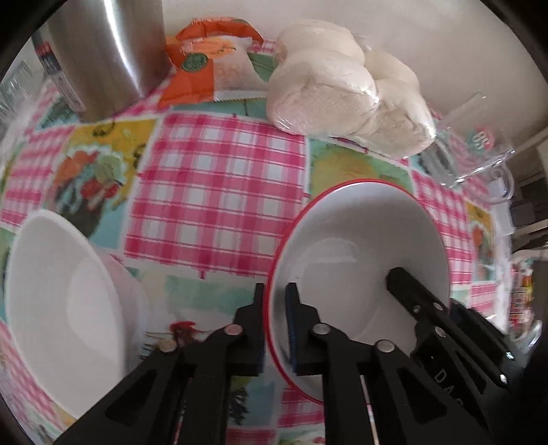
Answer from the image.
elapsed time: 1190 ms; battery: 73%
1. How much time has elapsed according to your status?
The elapsed time is 1190 ms.
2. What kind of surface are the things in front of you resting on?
They are resting on a table covered with a patchwork-style cloth of checks and floral prints.
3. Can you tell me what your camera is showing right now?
My black gripper is at a white bowl with a red rim on a patterned tablecloth, with another white container on the left and a metal container, an orange-and-white item, a pack of white rounded items and clear glassware towards the back.
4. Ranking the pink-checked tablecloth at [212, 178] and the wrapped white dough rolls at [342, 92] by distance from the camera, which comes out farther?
The pink-checked tablecloth
